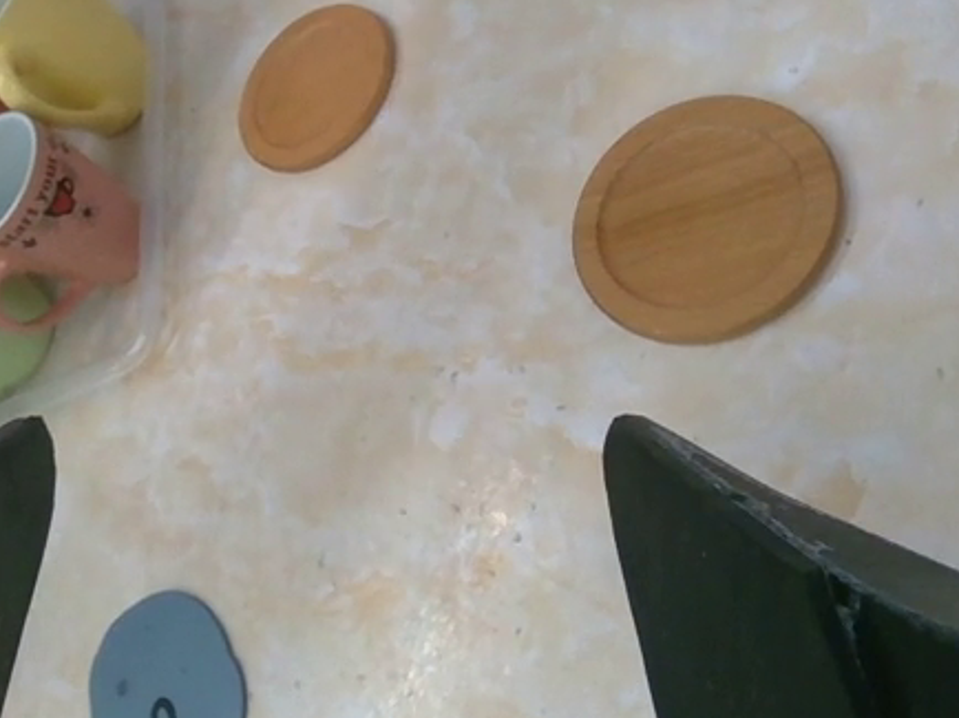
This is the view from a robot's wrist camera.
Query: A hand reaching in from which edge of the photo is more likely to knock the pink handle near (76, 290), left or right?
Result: left
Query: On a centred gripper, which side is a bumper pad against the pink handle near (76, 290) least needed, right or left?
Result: right
